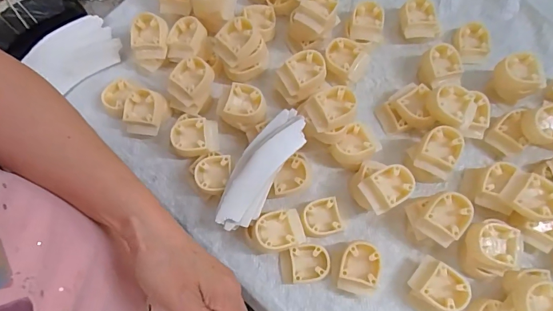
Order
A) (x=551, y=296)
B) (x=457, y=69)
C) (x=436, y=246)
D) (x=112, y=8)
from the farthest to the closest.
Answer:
(x=112, y=8)
(x=457, y=69)
(x=436, y=246)
(x=551, y=296)

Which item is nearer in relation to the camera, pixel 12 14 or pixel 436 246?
pixel 436 246

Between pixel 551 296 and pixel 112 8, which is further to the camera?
pixel 112 8

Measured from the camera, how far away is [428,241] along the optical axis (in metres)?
0.48

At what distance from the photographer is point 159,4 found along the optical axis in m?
0.57

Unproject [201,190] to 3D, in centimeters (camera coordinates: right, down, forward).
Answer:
(-10.0, 4.7, 49.7)

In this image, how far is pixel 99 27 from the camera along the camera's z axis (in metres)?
0.57

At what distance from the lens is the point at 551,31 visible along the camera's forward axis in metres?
0.58

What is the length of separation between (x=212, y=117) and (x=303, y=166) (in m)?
0.15

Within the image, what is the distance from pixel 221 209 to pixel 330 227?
0.471ft

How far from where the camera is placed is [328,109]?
1.570ft

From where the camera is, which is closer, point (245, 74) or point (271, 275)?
point (271, 275)

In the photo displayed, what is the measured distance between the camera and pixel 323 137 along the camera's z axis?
476 mm

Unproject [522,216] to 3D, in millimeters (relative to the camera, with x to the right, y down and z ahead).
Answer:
(308, 77, 467)

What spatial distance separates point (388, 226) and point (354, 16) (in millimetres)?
314

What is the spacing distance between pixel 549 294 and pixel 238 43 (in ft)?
1.56

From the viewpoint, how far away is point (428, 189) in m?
0.52

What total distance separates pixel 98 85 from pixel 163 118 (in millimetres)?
118

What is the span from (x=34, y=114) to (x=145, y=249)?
0.403 ft

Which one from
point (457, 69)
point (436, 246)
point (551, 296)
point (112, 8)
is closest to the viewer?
point (551, 296)

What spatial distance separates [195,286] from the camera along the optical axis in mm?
249

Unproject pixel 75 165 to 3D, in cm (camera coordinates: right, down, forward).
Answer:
(-14.1, 0.7, 26.2)

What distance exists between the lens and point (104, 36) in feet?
1.86
